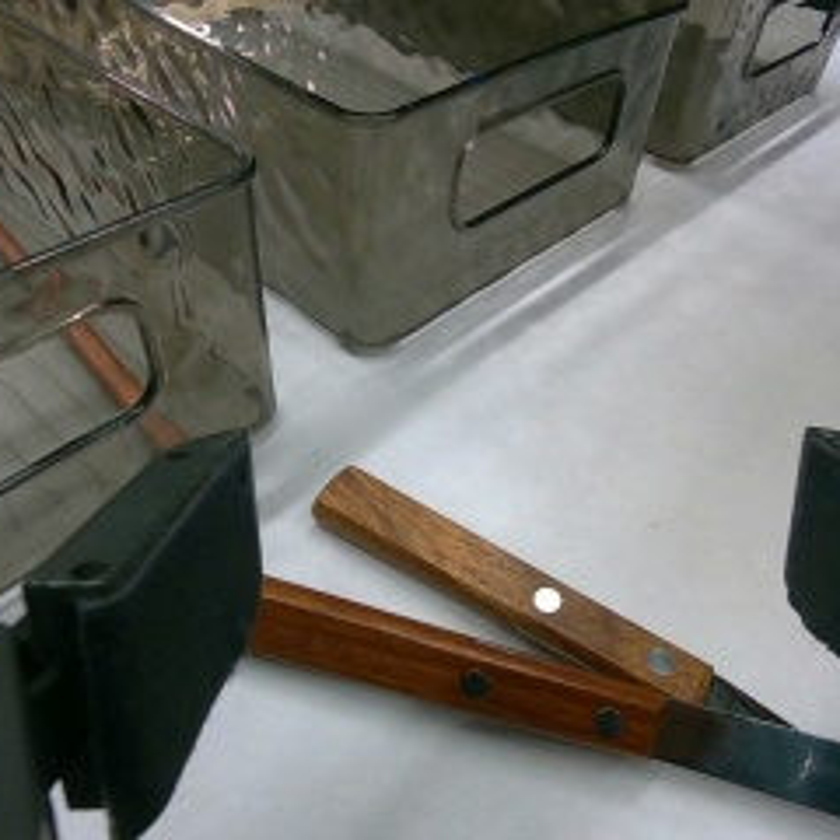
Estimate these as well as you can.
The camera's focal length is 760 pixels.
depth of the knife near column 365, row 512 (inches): 7.1
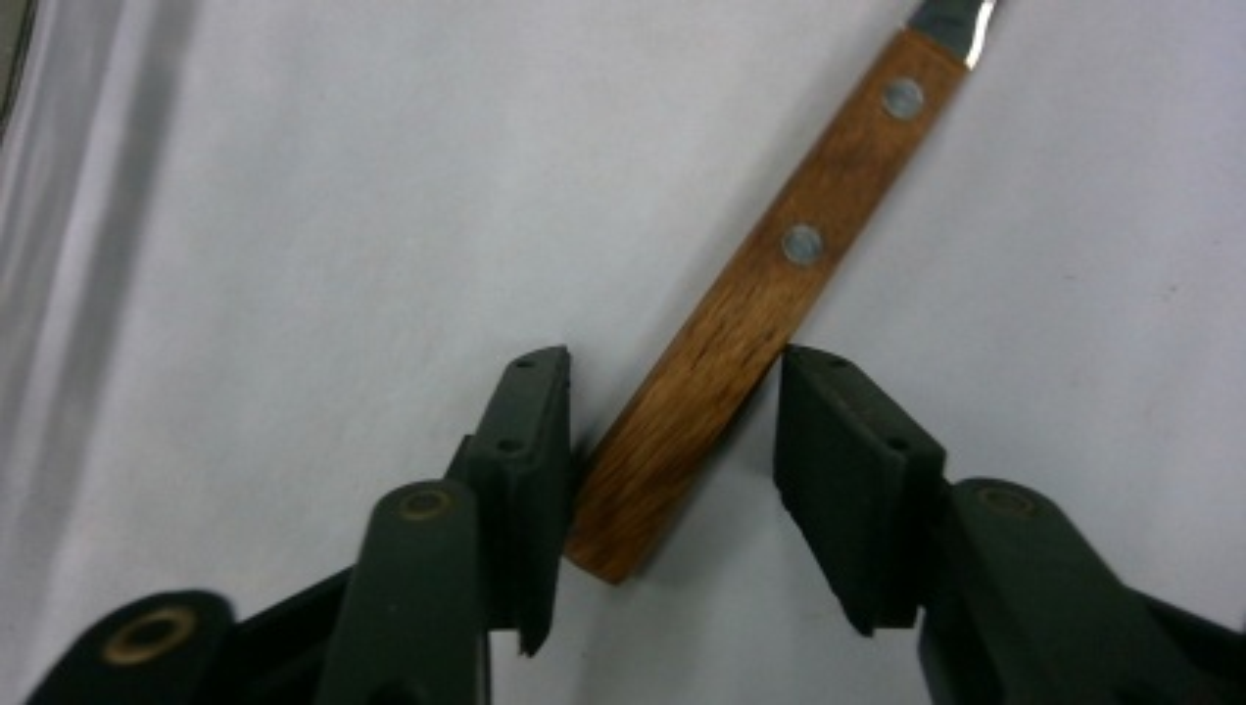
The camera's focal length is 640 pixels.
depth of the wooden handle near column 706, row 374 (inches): 4.0
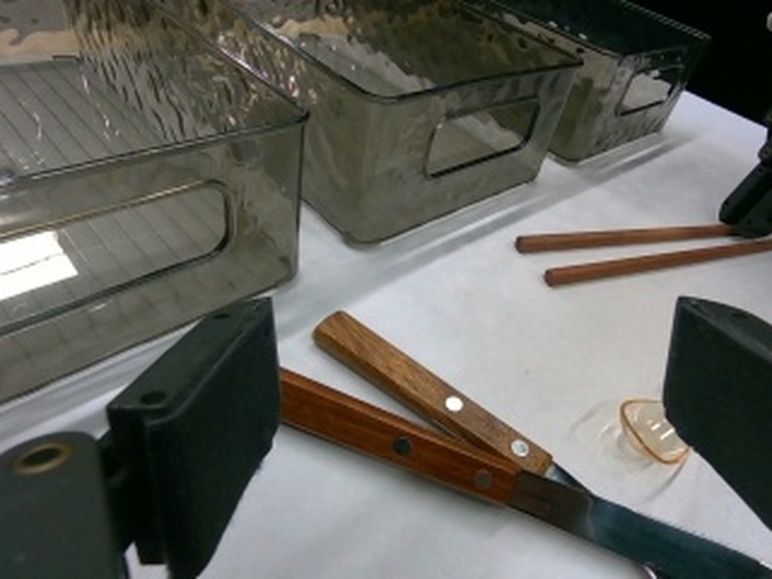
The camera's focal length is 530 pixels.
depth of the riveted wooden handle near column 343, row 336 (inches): 7.8
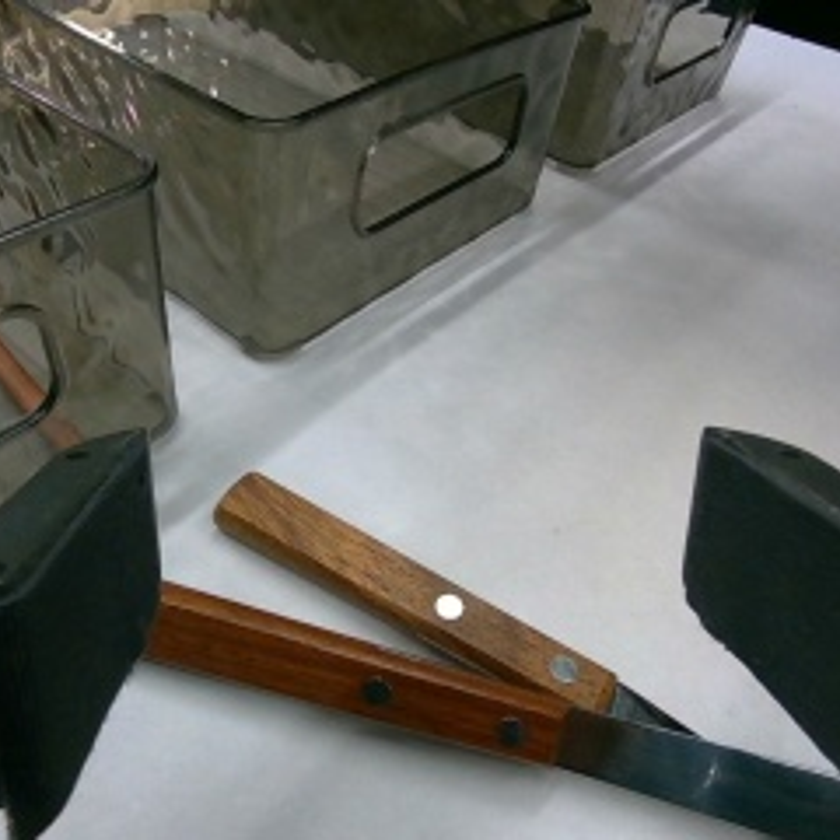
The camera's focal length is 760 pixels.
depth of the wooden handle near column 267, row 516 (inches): 7.1
